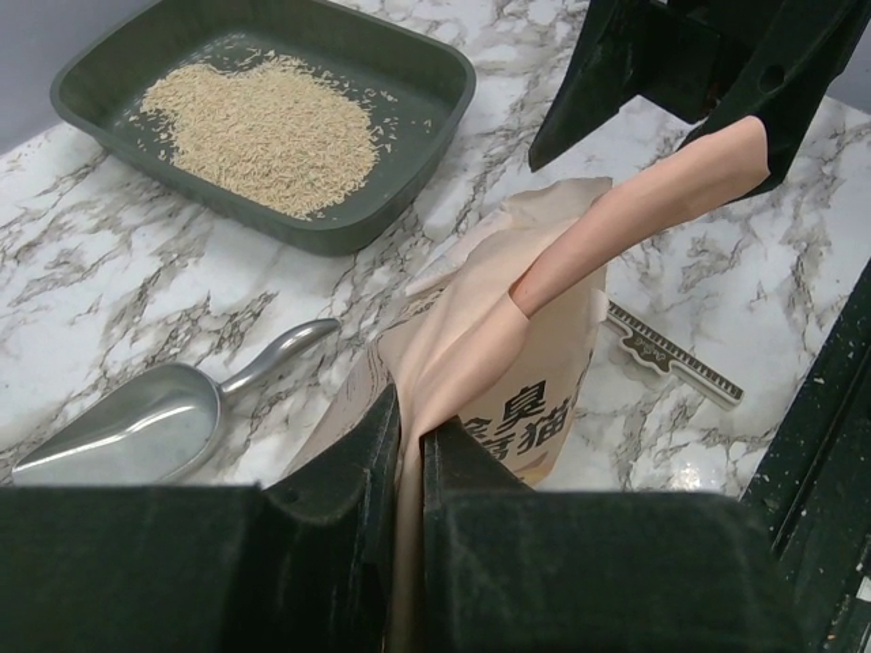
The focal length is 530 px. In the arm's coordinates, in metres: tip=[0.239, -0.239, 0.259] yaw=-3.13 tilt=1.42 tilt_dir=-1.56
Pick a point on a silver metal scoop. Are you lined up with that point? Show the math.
Silver metal scoop: pixel (153, 429)
Where the gripper would land if lowered straight down: (427, 548)
Offset right in the image ≈ -0.201 m
Offset up in the image ≈ 0.079 m
Image right, in the arm's axes = (cos(yaw), sin(yaw)) = (cos(-3.13), sin(-3.13)) = (-1.000, -0.012)
Image up, in the arm's axes = (-sin(yaw), cos(yaw)) = (0.012, -1.000)
Move = offset right × image right + offset up × image up = -0.201 × (-1.000, -0.012) + 0.079 × (0.012, -1.000) = (0.202, -0.077) m
Goal = tip + move = (0.239, -0.239) + (0.202, -0.077) = (0.441, -0.316) m
Length of the move = √(0.202² + (-0.077)²) = 0.216 m
Lined up (within 0.02 m)? 0.216 ≥ 0.02, so no
